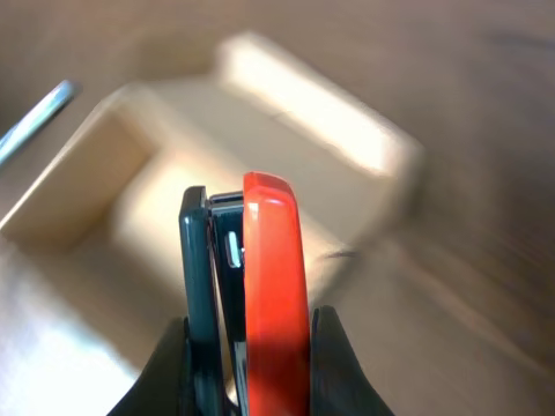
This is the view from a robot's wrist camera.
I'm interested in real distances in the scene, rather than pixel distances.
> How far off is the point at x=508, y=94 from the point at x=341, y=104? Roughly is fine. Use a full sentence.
A string stretched from the point at x=341, y=104 to the point at x=508, y=94 would measure 6 inches.
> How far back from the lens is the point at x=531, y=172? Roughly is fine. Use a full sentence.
In this image, the depth of the point at x=531, y=172 is roughly 14 inches.
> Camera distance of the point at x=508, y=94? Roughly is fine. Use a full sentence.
Looking through the camera, the point at x=508, y=94 is about 15 inches away.
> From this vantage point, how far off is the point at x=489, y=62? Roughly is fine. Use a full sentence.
The point at x=489, y=62 is at a depth of 15 inches.
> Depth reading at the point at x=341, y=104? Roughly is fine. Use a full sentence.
From the look of it, the point at x=341, y=104 is 15 inches from the camera.
